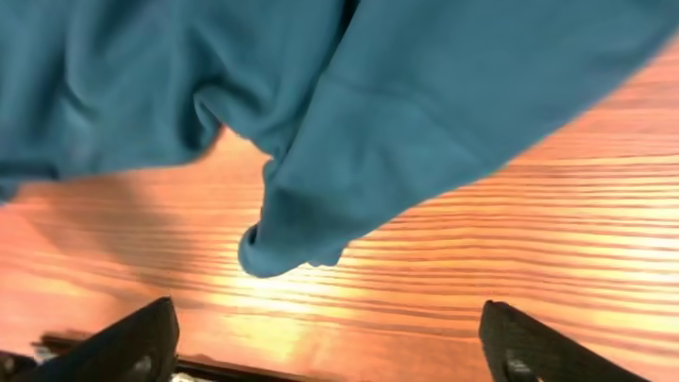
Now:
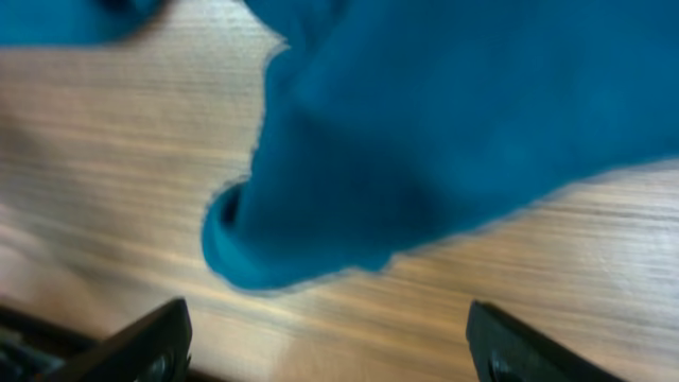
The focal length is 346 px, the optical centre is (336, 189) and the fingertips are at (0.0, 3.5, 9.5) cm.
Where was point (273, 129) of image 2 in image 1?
[270, 199]
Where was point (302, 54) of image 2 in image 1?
[279, 162]
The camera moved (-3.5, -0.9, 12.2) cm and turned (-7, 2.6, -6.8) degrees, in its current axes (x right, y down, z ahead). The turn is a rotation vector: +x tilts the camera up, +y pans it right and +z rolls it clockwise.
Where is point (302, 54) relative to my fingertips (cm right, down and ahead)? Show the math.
In image 1: (279, 162)
Lens distortion: small
Without the rotation = (279, 162) rotated by (7, -2.6, 6.8) degrees = (268, 111)
Disparity in y = 111 - 54 = 57 px
Pixels from centre = 111 - 189 = -78 px
Depth = (focal length * move down - pixels from centre * move ahead) / disparity = (346 * (-0.9) - (-78) * 12.2) / 57 = (-311.4 - (-951.6)) / 57 = 640.2 / 57 = 11.2 cm
Right of the camera = (x - centre x) * depth / focal length = (302 - 336) * 11.2 / 346 = -1.1 cm
Down from the camera = (y - centre y) * depth / focal length = (54 - 189) * 11.2 / 346 = -4.4 cm
Offset = (right, down, depth) - fingertips = (-1.1, -4.4, 11.2) - (0.0, 3.5, 9.5) = (-1.1, -7.9, 1.7) cm
Between the fingers? no
